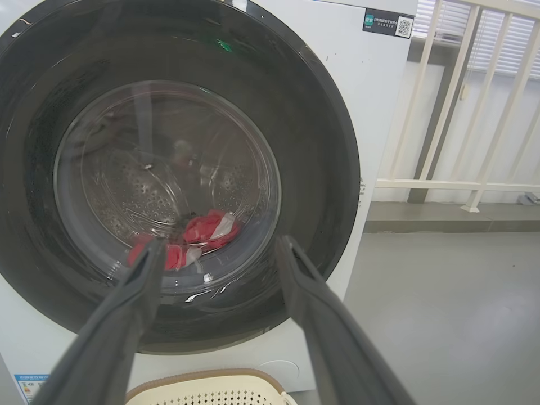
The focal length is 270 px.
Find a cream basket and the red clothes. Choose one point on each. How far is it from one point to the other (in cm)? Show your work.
Cream basket: at (214, 388), depth ≈ 46.8 cm
Red clothes: at (208, 227), depth ≈ 47.6 cm
Gap in the image plane ≈ 28.5 cm
Depth gap = 47.6 − 46.8 = 0.8 cm
Straight-line distance = √(gap in the image plane² + depth gap²) = √(28.5² + 0.8²) = 28.5 cm
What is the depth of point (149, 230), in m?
0.462
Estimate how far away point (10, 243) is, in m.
0.321
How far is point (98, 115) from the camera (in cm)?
31.6
